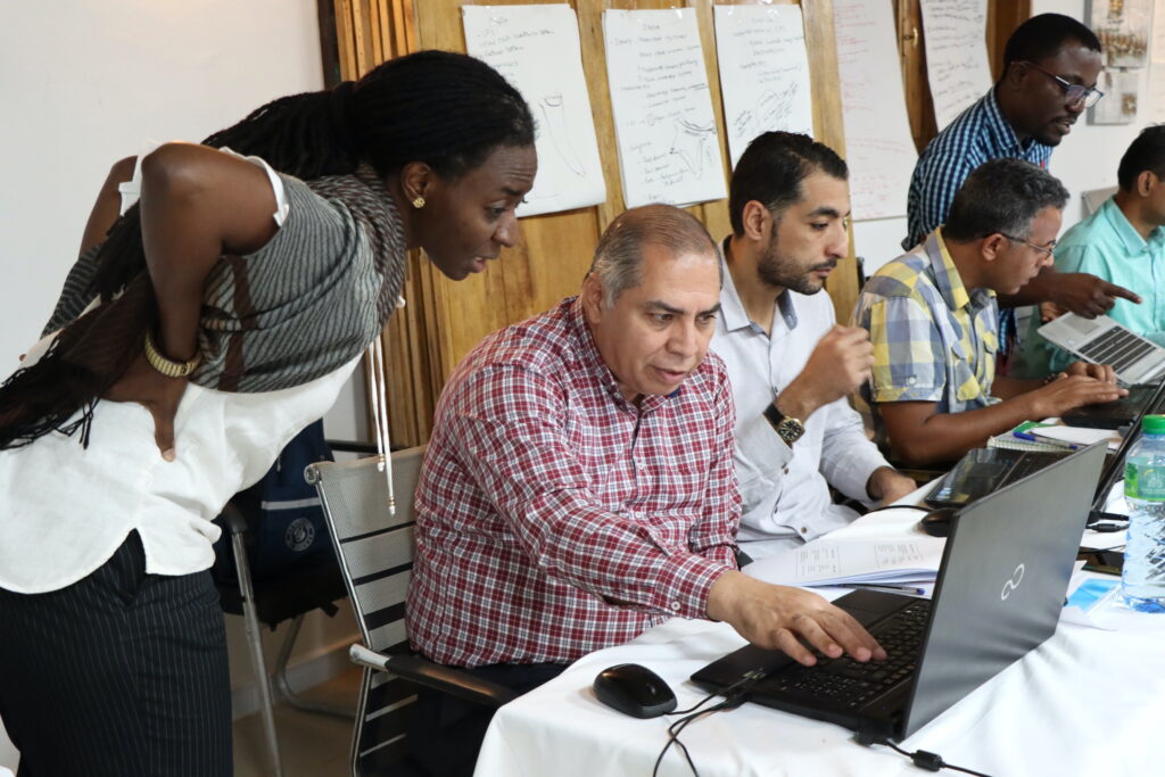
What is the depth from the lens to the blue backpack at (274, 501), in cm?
238.3
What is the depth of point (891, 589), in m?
1.473
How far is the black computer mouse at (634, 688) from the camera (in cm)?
112.7
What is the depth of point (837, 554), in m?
1.561
